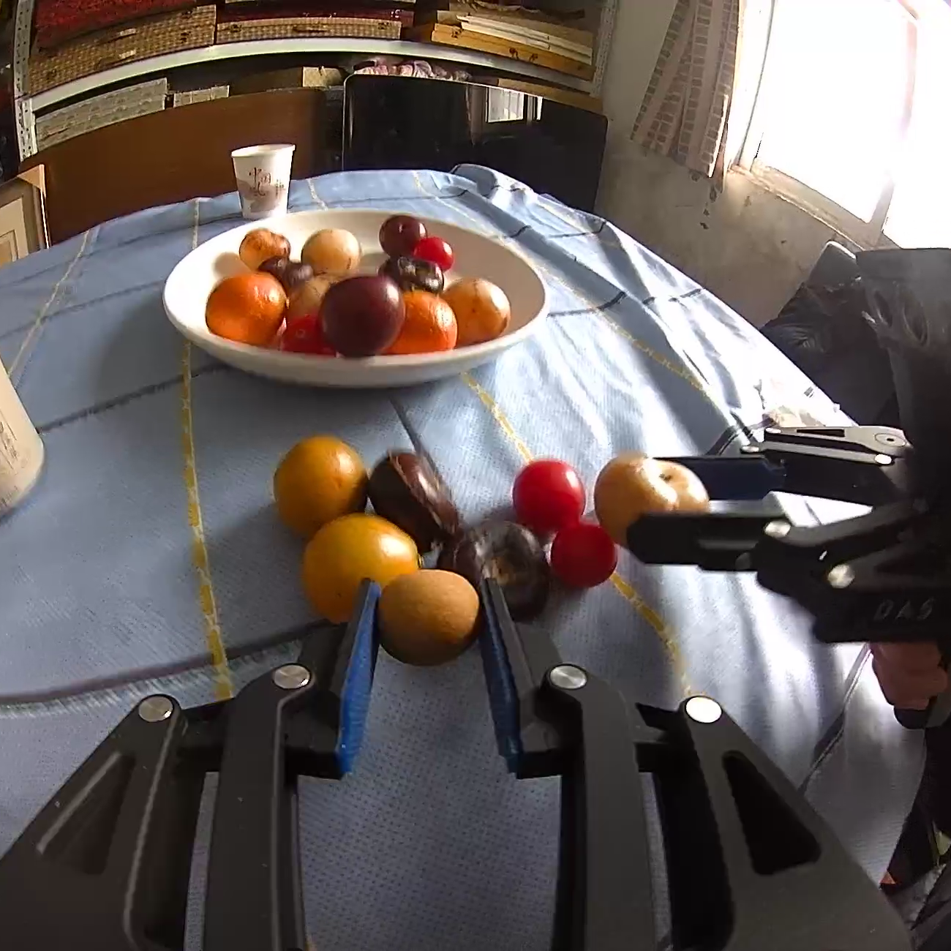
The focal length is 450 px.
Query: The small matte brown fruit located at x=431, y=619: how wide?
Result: 1.0 inches
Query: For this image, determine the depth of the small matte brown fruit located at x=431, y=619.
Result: 4.1 inches
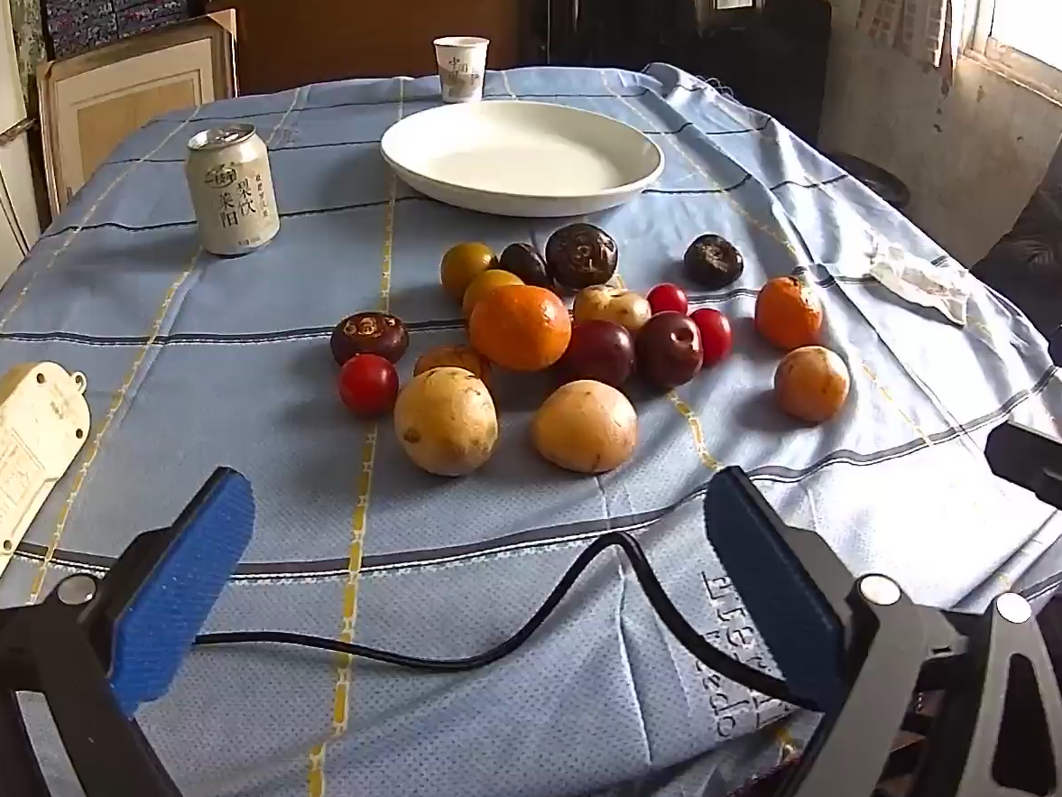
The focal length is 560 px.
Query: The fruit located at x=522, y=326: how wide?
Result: 1.9 inches
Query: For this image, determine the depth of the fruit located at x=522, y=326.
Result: 9.9 inches
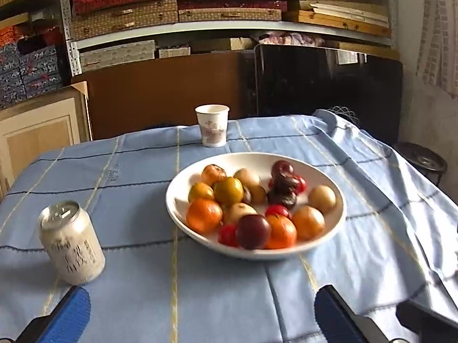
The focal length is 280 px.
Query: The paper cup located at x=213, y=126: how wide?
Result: 2.4 inches
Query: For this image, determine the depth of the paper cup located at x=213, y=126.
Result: 22.5 inches
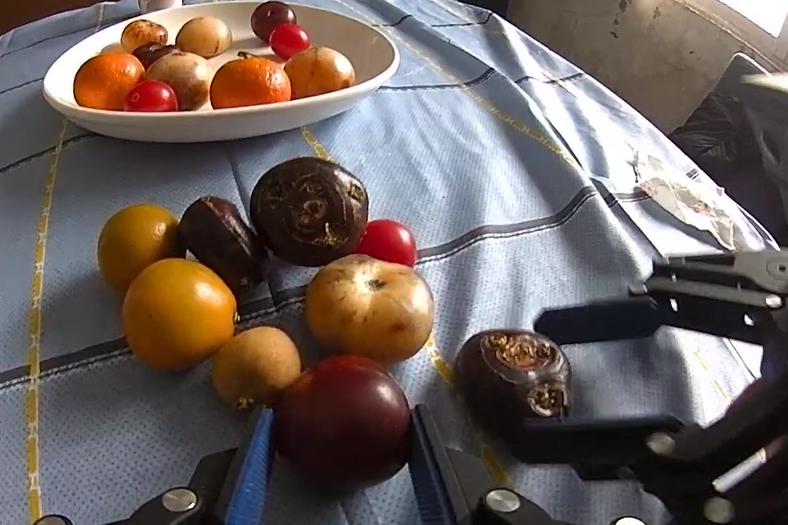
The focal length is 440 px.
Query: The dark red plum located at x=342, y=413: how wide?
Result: 1.4 inches
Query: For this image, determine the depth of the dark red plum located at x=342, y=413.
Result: 4.3 inches
